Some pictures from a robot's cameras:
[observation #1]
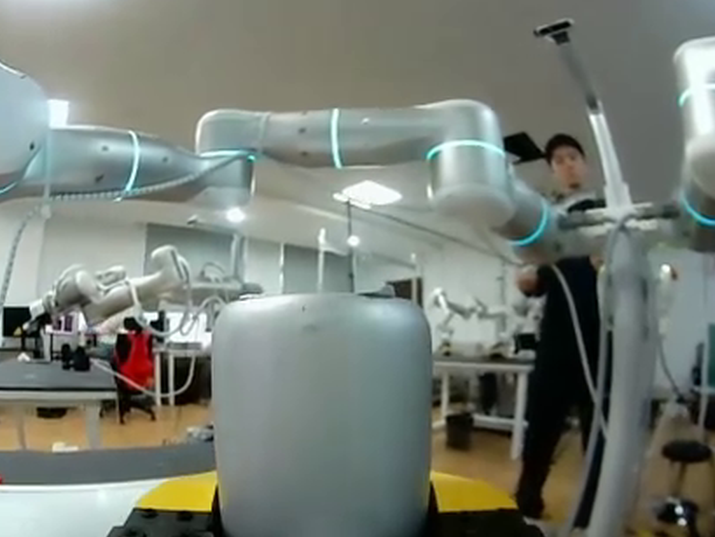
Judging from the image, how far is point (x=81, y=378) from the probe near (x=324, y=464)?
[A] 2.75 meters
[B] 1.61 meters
B
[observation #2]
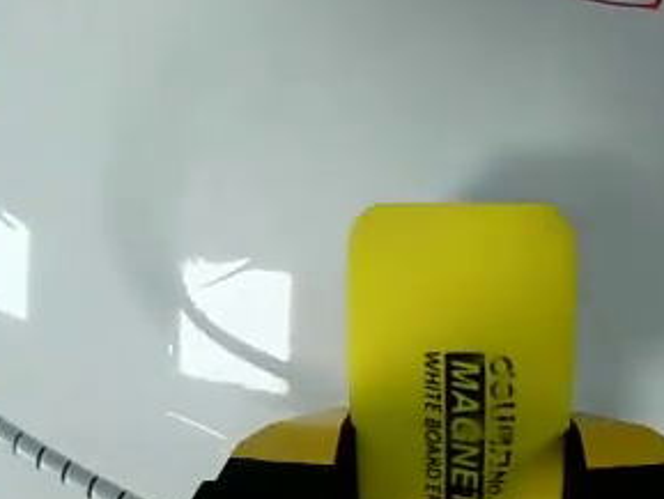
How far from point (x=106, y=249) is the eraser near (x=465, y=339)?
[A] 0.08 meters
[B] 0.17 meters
B
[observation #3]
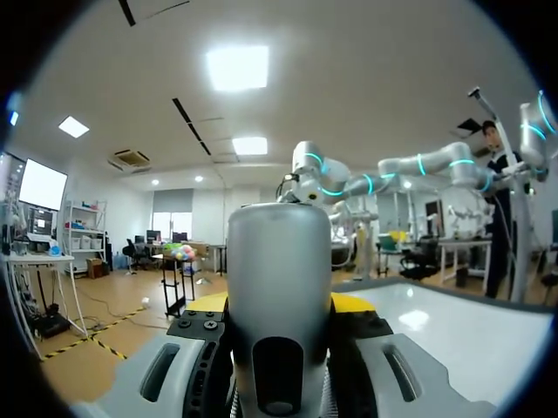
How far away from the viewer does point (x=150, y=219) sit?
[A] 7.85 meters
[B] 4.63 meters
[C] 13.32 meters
B
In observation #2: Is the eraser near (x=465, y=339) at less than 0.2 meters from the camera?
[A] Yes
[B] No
A
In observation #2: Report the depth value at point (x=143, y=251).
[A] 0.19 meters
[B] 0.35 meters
A
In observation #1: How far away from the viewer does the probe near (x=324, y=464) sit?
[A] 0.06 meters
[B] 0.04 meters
A
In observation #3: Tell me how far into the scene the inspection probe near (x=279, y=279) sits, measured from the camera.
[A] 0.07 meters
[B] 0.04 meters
A
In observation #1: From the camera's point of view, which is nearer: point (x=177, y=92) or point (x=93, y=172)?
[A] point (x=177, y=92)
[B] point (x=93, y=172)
B
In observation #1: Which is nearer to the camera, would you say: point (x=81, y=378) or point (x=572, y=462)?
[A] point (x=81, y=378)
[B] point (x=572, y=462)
A
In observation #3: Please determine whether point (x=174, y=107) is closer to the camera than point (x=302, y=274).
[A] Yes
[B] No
B
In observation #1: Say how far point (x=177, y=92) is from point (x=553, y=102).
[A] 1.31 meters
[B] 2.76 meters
B
